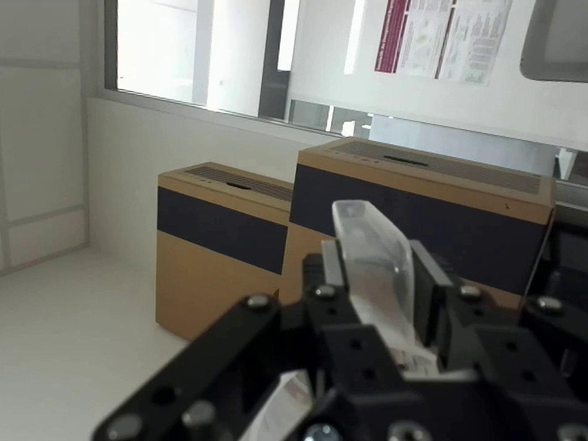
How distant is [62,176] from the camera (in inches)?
71.82

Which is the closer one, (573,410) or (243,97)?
(573,410)

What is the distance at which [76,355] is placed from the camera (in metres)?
1.348

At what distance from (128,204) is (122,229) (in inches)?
5.20

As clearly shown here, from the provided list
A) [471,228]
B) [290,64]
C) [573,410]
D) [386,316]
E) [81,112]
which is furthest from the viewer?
[290,64]

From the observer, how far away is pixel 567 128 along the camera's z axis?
80.71 inches

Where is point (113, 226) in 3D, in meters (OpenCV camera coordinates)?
(-0.775, 0.027, 1.914)

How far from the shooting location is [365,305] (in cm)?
15.6

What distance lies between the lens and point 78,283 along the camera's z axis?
67.61 inches

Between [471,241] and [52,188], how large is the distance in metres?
1.619

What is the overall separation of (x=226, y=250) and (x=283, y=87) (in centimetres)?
158.8

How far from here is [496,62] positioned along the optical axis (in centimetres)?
206.2

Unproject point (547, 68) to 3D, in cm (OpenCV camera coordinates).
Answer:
(47.3, -28.4, 85.0)

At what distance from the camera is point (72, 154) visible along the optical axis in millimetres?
1834

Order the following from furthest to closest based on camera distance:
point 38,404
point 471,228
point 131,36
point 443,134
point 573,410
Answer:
1. point 443,134
2. point 131,36
3. point 38,404
4. point 471,228
5. point 573,410

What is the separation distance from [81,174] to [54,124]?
0.260 metres

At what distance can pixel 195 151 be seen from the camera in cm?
154.4

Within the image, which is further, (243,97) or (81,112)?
(243,97)

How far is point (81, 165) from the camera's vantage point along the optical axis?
74.49 inches

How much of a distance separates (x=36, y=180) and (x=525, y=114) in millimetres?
2118

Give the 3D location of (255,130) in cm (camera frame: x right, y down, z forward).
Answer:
(-11.9, -27.9, 138.3)

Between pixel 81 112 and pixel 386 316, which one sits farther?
pixel 81 112

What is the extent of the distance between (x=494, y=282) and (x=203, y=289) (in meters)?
0.761
